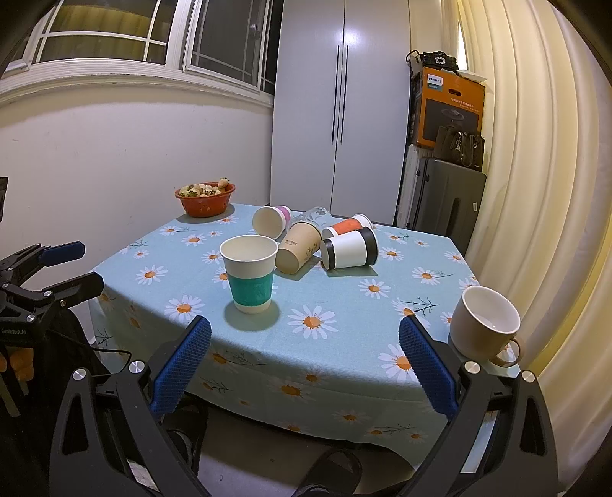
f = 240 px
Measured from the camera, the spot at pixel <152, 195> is 77.7 centimeters away.
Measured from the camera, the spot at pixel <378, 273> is 42.5 centimeters away.
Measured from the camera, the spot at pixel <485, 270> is 95.8 centimeters away.
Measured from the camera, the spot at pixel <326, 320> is 31.0 centimeters away.
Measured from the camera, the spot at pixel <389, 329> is 29.7 centimeters away.
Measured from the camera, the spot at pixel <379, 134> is 145.6 centimeters away.
